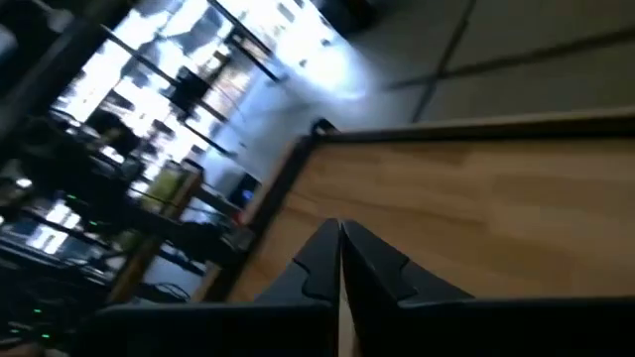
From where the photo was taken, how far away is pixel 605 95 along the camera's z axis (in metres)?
1.297

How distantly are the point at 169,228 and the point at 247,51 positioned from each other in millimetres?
4469

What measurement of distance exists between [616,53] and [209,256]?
1787mm

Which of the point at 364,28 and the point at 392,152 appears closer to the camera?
the point at 392,152

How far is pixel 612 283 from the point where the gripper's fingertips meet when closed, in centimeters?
32.3

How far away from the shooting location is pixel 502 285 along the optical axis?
13.92 inches

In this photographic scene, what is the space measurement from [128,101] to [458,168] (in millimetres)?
4558

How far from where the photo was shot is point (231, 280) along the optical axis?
79.8cm

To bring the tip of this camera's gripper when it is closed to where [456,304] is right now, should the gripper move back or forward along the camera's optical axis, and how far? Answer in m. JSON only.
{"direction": "back", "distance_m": 0.066}

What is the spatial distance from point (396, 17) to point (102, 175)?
3.393 metres

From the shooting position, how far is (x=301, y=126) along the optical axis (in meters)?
3.475

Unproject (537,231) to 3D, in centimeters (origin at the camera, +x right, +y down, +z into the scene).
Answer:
(24.7, 6.0, 35.8)

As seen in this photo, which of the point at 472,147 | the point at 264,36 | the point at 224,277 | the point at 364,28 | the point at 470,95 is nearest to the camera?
the point at 472,147

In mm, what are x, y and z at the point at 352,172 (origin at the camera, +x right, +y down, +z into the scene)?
(77, -12, 685)

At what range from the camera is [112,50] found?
3.960 meters

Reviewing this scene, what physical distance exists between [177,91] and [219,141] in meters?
0.853

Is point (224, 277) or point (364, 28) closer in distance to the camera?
point (224, 277)

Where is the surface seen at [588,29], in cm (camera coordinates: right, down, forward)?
(130.0, -70.6, 152.7)

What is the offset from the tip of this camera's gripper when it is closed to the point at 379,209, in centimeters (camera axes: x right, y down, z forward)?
(9.9, 3.7, 45.3)

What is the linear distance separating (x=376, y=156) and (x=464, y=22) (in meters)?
2.206

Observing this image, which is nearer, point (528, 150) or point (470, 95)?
point (528, 150)

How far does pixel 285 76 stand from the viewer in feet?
16.158

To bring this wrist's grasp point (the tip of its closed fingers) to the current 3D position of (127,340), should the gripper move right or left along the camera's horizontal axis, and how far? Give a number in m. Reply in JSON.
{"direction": "left", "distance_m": 0.031}

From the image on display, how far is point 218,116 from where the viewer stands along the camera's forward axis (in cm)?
462.1

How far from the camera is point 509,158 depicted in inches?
16.98

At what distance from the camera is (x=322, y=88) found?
11.931ft

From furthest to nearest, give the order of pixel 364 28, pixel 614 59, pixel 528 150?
1. pixel 364 28
2. pixel 614 59
3. pixel 528 150
